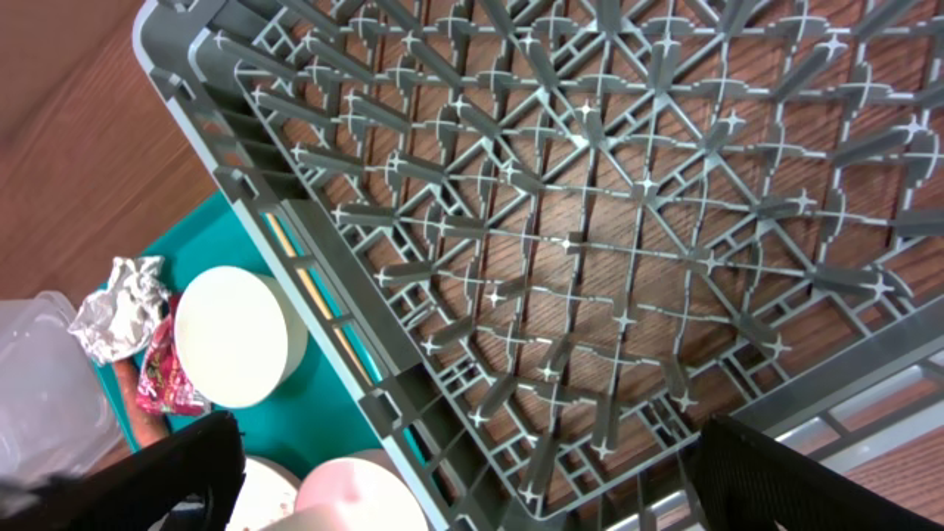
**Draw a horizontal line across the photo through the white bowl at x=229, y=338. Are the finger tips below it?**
Yes.

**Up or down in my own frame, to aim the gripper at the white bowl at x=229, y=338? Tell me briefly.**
Move the gripper down.

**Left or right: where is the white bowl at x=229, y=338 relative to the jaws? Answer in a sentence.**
Horizontally, the white bowl at x=229, y=338 is offset from the gripper to the left.

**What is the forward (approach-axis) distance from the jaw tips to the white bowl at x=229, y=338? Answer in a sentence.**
The approach depth from the fingertips to the white bowl at x=229, y=338 is about 267 mm.

